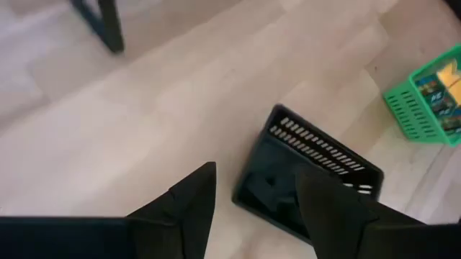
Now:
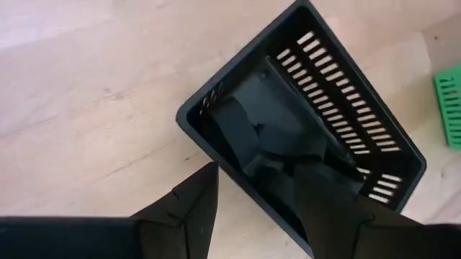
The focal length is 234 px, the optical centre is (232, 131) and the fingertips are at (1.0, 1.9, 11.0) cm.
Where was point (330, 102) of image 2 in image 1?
[312, 149]
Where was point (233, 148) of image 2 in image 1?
[261, 200]
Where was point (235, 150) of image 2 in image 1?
[262, 201]
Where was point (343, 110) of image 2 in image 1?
[322, 152]
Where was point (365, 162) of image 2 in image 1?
[347, 178]
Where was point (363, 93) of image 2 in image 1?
[329, 143]
